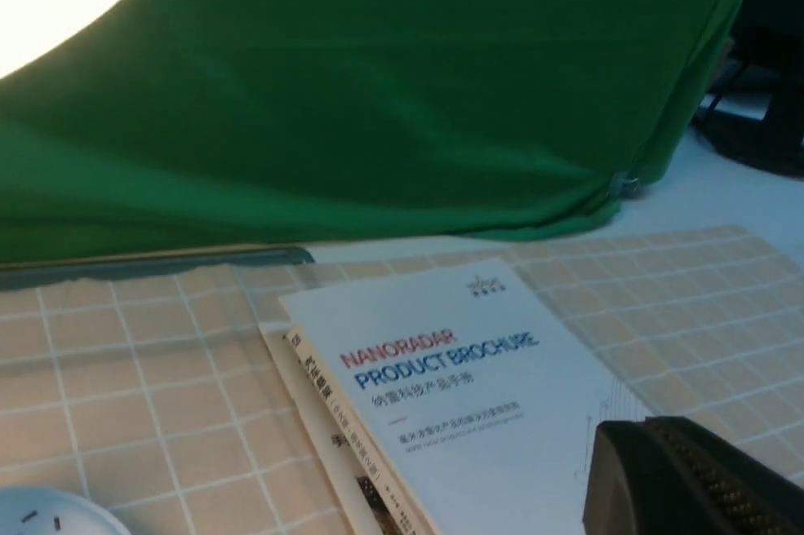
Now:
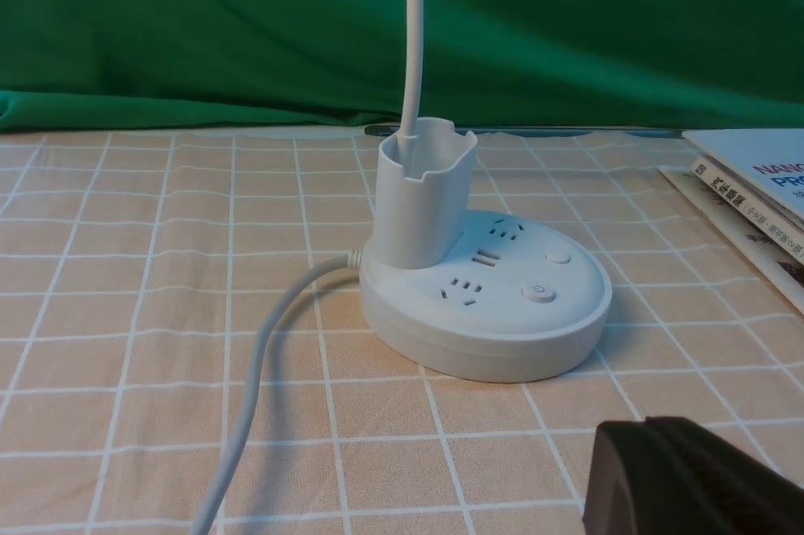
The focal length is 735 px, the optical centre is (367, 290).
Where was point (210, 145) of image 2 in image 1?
out of view
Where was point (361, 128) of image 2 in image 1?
out of view
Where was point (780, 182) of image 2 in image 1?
[363, 381]
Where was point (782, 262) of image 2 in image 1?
[360, 477]
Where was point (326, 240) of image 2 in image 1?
out of view
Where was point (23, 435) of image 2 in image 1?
out of view
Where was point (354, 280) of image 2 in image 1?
out of view
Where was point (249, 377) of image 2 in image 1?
out of view
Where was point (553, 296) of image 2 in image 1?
out of view
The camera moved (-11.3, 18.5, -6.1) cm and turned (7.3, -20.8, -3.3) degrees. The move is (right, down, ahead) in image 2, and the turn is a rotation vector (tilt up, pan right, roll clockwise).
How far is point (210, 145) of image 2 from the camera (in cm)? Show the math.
Same point in image 1: out of view, so can't triangulate
Depth by eye ≈ 55.9 cm
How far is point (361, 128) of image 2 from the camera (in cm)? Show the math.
Same point in image 1: out of view, so can't triangulate
Depth by eye ≈ 60.9 cm
